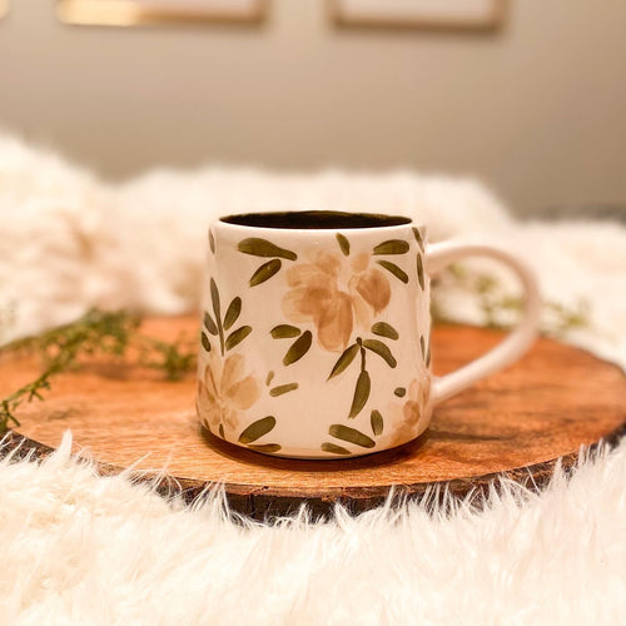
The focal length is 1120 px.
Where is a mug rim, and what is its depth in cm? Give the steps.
Location: (314, 214)
Edge pixels: (214, 222), (415, 224)
Size in pixels = sqrt((415 - 214)^2 + (224 - 222)^2) = 201 px
True size: about 7.9 cm
Distance from the camera = focal length * true size / size in pixels = 1120 * 7.9 / 201 = 44.0 cm
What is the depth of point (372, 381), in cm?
39.6
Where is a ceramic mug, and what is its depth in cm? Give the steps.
Location: (329, 332)
Edge pixels: (202, 349), (537, 302)
Size in pixels = sqrt((537 - 202)^2 + (349 - 302)^2) = 338 px
True size: about 12.0 cm
Distance from the camera = focal length * true size / size in pixels = 1120 * 12.0 / 338 = 39.8 cm
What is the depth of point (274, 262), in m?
0.389
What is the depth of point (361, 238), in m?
0.391
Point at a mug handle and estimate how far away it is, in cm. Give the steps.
Location: (506, 344)
Edge pixels: (483, 377), (488, 244)
Size in pixels = sqrt((488 - 483)^2 + (377 - 244)^2) = 133 px
True size: about 5.2 cm
Distance from the camera = focal length * true size / size in pixels = 1120 * 5.2 / 133 = 43.8 cm
